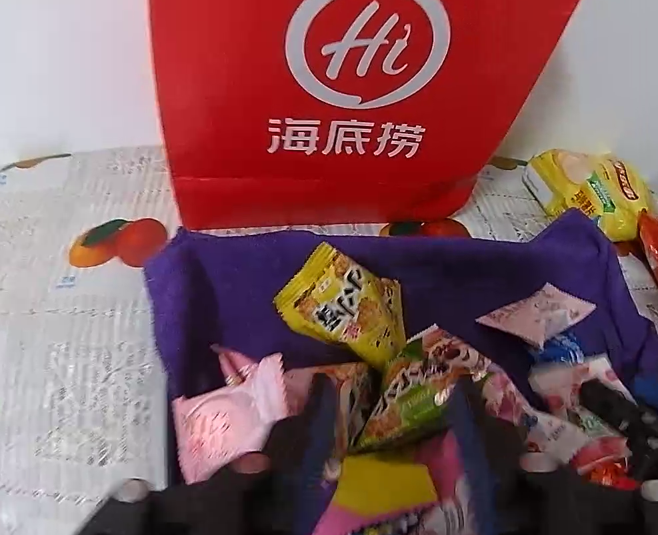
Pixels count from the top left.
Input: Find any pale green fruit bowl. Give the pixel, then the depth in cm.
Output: not in the image
Input: Depth of the pink packet seen at <394, 519> from the viewer in cm? No need to be exact. Number only.
Output: 12
Input: how far away is point <616, 127> from point <53, 285>
Report lengths in cm. No need to be exact. Number only.
Output: 60
Input: Is point <155, 15> or point <490, 513> the nearer one?
Output: point <490, 513>
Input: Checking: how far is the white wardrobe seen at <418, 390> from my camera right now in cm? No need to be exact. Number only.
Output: not in the image
